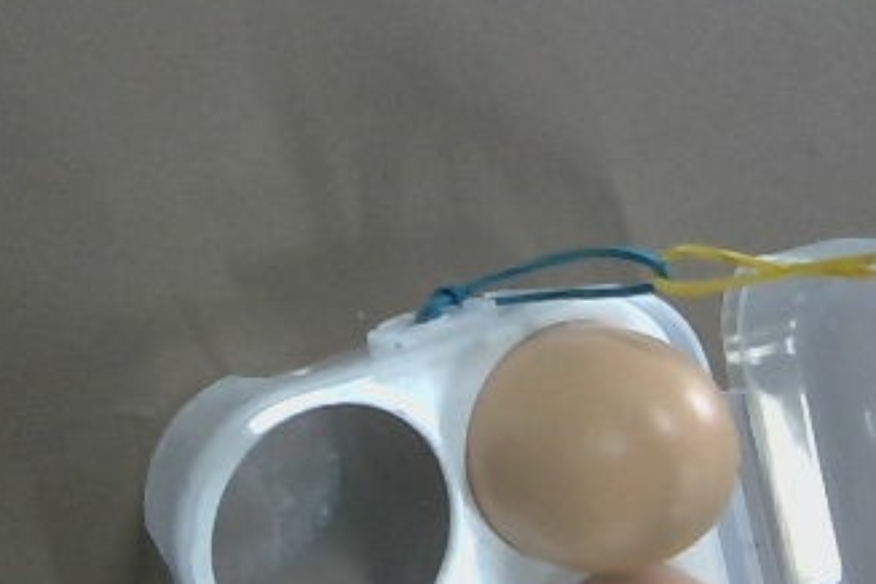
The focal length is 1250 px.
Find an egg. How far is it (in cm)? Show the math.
Pixel: (601, 435)
Edges: (474, 407), (728, 492)
Size in pixels = √((728 − 474)² + (492 − 407)²) = 268 px
True size ≈ 4.4 cm
Depth = focal length × true size / size in pixels = 1250 × 4.4 / 268 = 20.5 cm
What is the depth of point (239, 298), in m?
0.231
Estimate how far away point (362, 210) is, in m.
0.243
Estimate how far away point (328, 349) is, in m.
0.239
